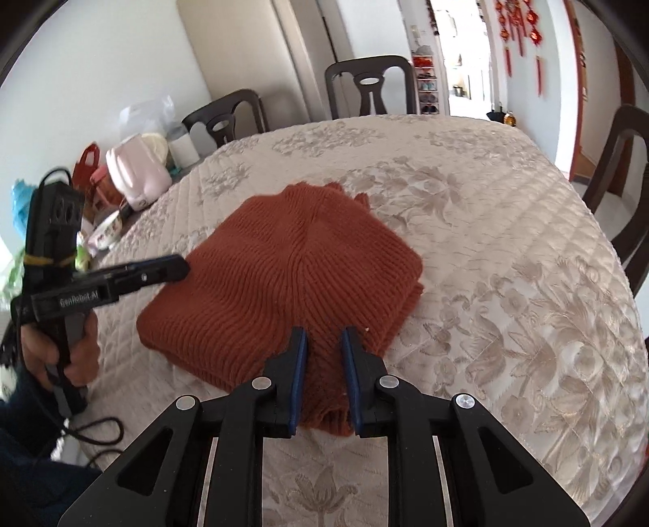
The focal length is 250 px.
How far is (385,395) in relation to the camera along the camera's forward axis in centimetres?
7.2

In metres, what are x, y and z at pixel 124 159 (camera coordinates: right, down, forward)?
(-0.506, -0.289, 0.438)

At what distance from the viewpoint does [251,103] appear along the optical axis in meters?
0.737

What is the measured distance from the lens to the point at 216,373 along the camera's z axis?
0.429ft

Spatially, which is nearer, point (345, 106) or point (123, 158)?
point (123, 158)

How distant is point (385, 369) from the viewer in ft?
0.289

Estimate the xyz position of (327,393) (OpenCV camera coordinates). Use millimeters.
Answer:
(2, 55, 105)

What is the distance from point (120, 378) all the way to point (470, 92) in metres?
4.759

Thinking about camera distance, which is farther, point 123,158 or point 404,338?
point 123,158

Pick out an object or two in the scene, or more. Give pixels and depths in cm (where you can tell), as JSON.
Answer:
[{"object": "bowl", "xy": [107, 232]}, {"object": "pink bag", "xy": [138, 170], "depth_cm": 48.5}, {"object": "rust-orange ribbed knit garment", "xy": [292, 263], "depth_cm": 15.9}]

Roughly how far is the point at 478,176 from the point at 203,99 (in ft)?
4.555

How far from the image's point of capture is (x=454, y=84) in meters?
3.046

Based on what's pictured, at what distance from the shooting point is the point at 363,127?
46.3 centimetres

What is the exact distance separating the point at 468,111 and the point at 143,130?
3926 mm

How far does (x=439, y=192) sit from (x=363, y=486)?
27.1 centimetres

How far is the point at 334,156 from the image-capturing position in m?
0.377

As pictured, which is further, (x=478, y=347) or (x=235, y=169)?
(x=235, y=169)

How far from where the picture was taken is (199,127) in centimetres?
82.2
